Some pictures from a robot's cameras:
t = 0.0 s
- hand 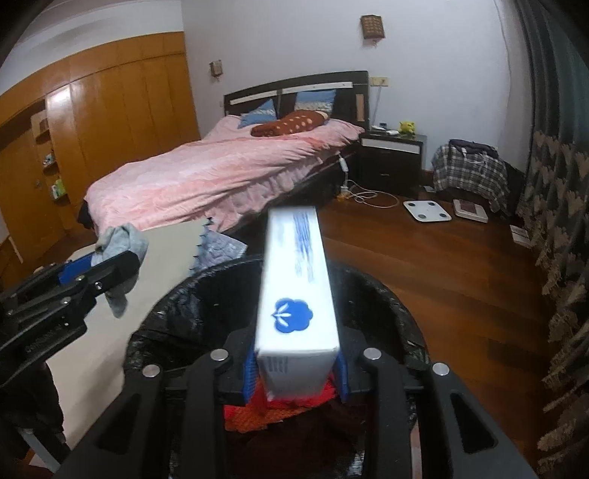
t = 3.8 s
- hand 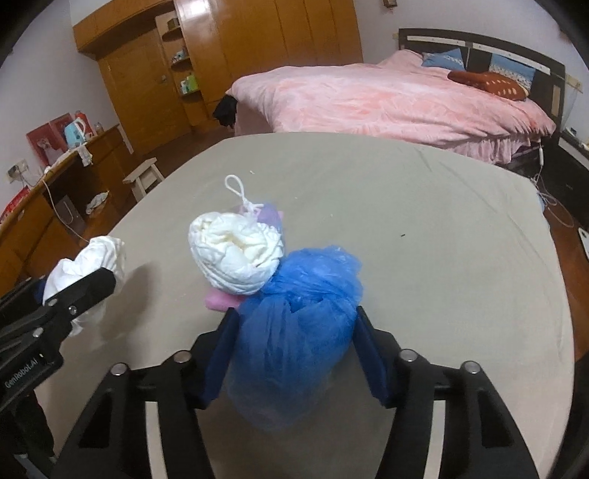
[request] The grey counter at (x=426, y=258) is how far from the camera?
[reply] approx. 5.9 inches
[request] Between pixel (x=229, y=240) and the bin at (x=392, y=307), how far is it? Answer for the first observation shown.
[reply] approx. 19.1 inches
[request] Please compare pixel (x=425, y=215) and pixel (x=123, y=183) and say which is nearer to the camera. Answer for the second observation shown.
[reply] pixel (x=425, y=215)
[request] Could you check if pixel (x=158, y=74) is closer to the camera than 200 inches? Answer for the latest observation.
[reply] yes
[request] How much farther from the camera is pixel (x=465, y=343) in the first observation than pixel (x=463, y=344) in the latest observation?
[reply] 21.0 inches
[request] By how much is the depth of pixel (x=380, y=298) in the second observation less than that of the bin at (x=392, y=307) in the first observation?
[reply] 4.2 inches
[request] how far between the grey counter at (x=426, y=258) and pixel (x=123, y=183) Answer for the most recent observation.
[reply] approx. 74.5 inches
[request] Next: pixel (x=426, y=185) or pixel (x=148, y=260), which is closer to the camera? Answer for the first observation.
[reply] pixel (x=148, y=260)
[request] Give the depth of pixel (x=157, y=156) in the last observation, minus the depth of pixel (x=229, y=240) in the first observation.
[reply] 76.7 inches
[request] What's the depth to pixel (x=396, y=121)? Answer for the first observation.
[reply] approx. 67.5 inches
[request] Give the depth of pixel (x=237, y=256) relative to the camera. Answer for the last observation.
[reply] approx. 4.3 inches
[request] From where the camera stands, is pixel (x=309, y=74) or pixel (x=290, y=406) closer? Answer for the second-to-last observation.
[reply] pixel (x=290, y=406)
